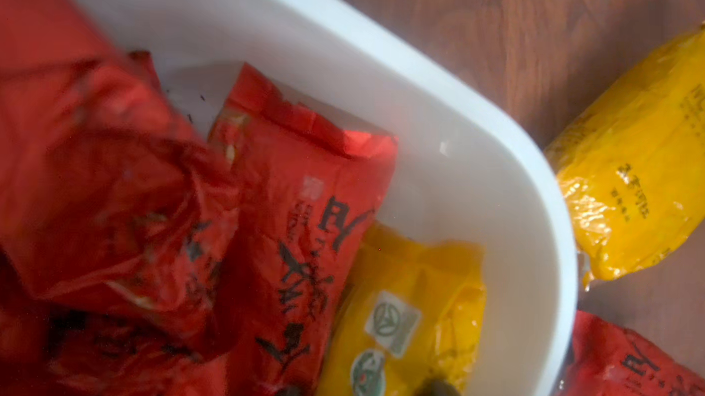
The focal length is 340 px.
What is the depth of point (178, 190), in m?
0.084
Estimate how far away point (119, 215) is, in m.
0.080
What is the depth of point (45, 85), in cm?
6.5
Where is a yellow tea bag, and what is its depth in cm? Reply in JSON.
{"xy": [651, 155], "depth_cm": 13.7}
